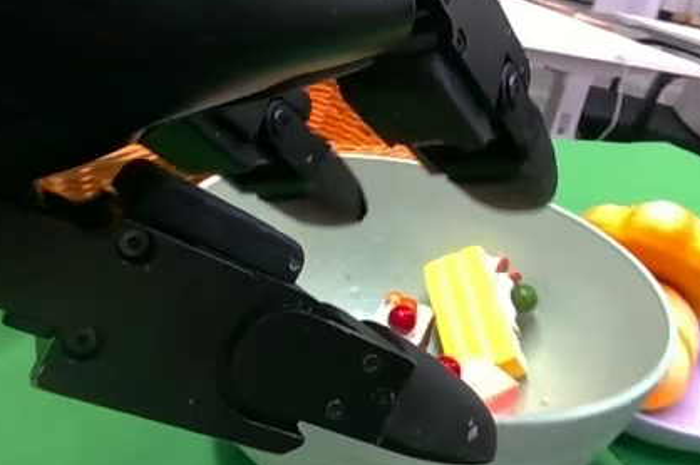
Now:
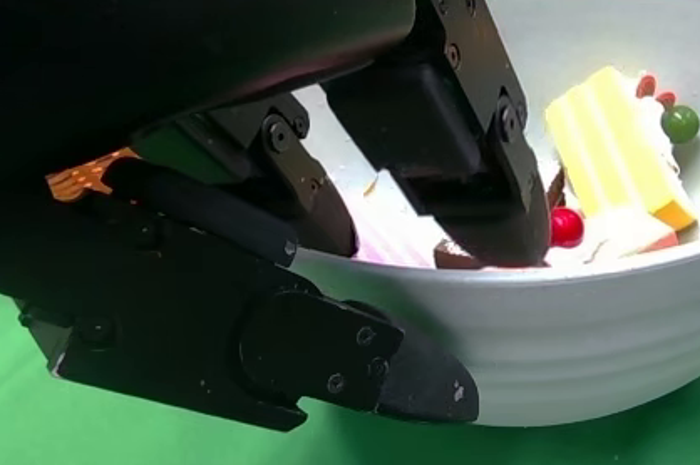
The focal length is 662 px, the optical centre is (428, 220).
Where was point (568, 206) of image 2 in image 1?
[447, 356]
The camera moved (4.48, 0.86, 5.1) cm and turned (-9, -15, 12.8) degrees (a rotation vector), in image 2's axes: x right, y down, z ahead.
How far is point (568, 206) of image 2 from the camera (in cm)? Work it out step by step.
Same point in image 1: (447, 356)
Lens distortion: small
Corrected for the turn = (447, 356) rotated by (9, 15, -12.8) degrees = (642, 227)
Parallax in x = 642 - 568 = 74 px
Pixels from centre = 642 - 428 = 214 px
Depth = (focal length × move right - pixels from centre × move ahead) / parallax = (662 × 4.48 - 214 × 5.1) / 74 = (2965.76 - 1091.4) / 74 = 1874.36 / 74 = 25.3 cm
